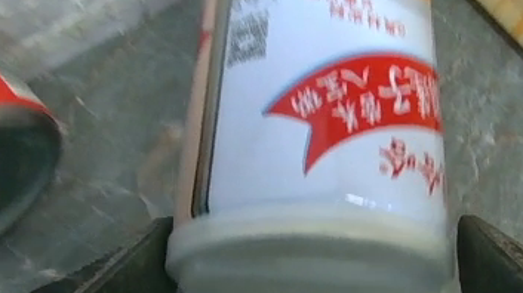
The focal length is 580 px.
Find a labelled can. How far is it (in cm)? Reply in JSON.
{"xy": [310, 193], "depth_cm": 11.0}
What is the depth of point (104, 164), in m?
0.17
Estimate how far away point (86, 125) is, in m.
0.18
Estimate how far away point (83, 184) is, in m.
0.17
